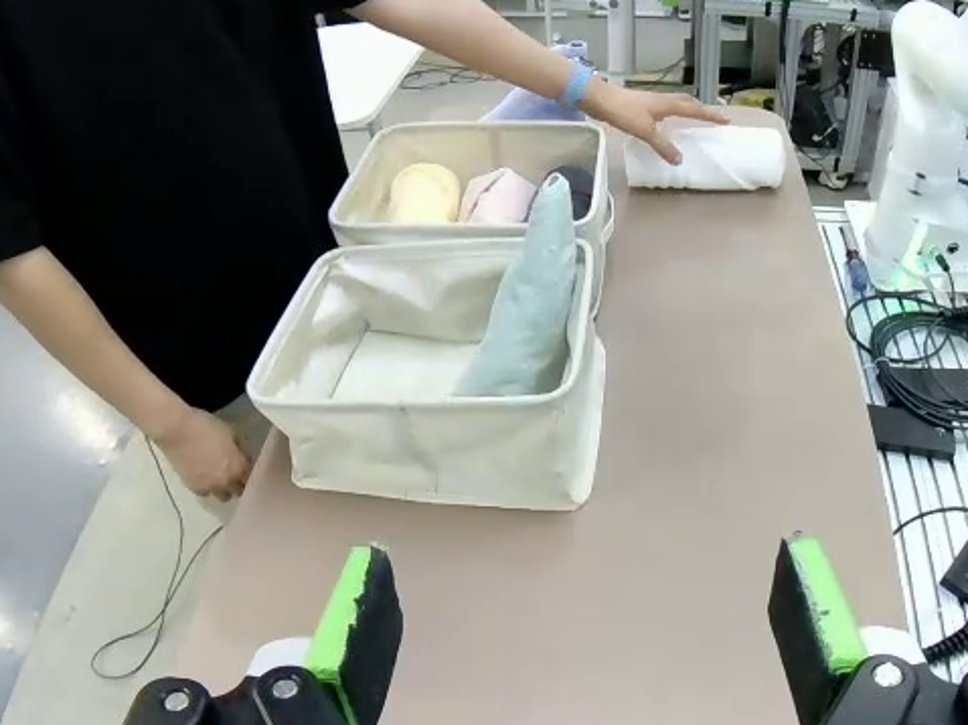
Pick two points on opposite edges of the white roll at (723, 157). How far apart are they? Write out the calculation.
True size ≈ 21.5 cm
Edges: (626, 157), (784, 157)
Size in pixels = 784 − 626 = 158 px
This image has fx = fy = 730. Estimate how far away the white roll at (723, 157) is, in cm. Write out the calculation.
Distance from the camera = focal length × true size / size in pixels = 730 × 21.5 / 158 = 99.3 cm
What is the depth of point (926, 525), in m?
0.75
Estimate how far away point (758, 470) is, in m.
0.64
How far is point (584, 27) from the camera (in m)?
3.89
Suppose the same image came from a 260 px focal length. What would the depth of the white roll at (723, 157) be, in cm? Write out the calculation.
Distance from the camera = focal length × true size / size in pixels = 260 × 21.5 / 158 = 35.4 cm
